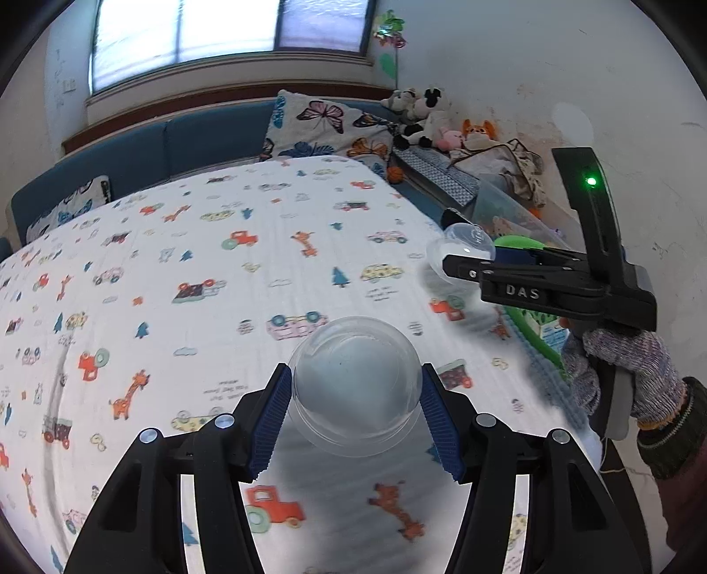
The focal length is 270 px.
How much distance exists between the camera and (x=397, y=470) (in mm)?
163

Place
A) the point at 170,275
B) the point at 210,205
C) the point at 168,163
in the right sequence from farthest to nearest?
the point at 168,163, the point at 210,205, the point at 170,275

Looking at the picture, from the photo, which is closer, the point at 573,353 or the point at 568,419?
the point at 573,353

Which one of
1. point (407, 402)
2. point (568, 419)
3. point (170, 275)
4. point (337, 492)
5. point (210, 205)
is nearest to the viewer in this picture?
point (407, 402)

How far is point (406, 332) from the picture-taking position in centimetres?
24.5

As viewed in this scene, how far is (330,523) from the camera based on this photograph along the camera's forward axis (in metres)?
0.13

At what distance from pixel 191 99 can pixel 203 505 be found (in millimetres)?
1603

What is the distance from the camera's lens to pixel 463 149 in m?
0.97

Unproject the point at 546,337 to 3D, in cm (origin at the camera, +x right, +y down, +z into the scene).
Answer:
(34.7, 6.5, 39.4)

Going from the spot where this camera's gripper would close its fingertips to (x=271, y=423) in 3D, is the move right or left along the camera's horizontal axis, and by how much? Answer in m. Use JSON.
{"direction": "left", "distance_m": 0.029}

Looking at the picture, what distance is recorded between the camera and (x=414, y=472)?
0.531 feet

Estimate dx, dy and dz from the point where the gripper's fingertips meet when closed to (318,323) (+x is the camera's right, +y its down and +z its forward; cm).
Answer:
(-3.0, -1.4, 11.0)

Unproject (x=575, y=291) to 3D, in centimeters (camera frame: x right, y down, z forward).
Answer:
(12.5, -0.5, 11.4)

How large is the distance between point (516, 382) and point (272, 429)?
0.759ft

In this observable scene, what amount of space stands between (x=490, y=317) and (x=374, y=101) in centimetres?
139.1

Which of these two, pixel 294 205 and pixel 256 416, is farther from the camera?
pixel 294 205

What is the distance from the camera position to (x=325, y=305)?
0.26 metres

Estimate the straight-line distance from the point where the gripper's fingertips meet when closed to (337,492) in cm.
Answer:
9.4

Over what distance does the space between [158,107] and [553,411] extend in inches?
69.03

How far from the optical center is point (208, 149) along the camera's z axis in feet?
3.05

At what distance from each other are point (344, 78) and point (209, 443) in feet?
7.13

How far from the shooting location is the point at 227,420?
0.243ft

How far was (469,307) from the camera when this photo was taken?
27.8 centimetres

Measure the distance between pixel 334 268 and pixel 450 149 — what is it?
42.27 inches

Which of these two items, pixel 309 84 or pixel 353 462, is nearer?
pixel 353 462

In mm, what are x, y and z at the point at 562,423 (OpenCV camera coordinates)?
(209, 122, 190)

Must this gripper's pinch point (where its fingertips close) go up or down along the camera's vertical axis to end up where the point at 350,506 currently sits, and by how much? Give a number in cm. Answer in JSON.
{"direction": "down", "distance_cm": 10.1}
